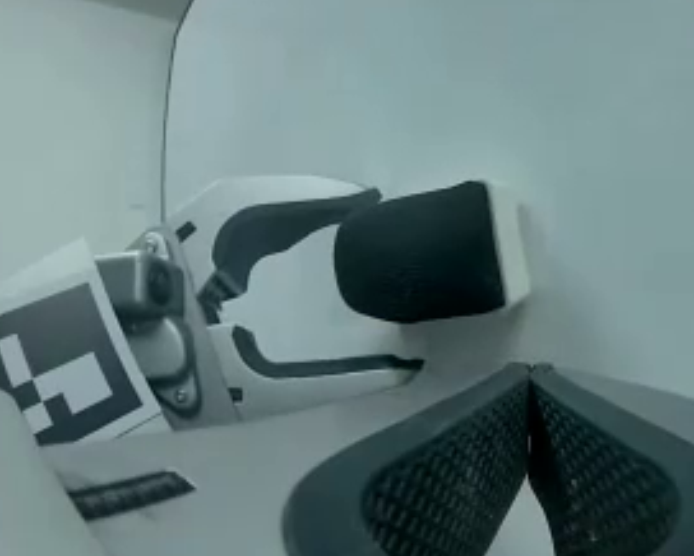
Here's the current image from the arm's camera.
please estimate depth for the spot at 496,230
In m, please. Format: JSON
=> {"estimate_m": 0.138}
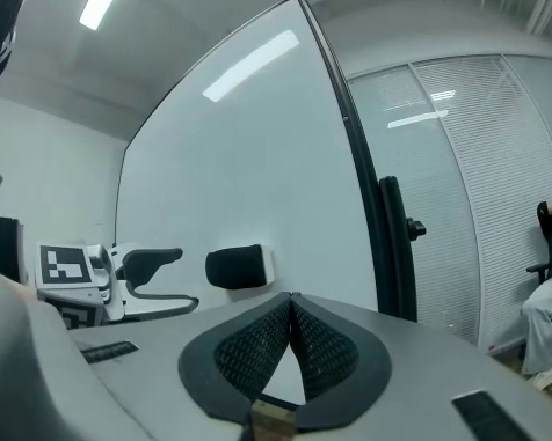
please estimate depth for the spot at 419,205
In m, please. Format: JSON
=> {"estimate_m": 0.901}
